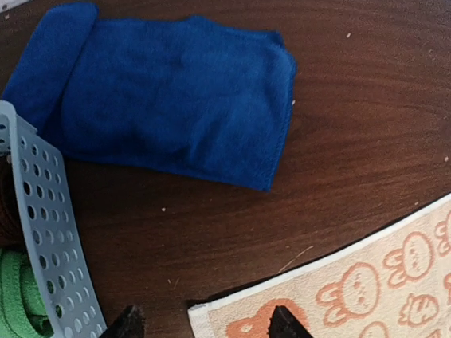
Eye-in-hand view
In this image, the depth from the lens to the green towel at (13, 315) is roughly five inches.
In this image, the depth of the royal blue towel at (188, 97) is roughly eight inches.
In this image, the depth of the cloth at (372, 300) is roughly eight inches.
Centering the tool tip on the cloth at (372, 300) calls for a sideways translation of six inches right.
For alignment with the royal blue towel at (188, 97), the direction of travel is left.
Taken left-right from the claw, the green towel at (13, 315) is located five inches left.
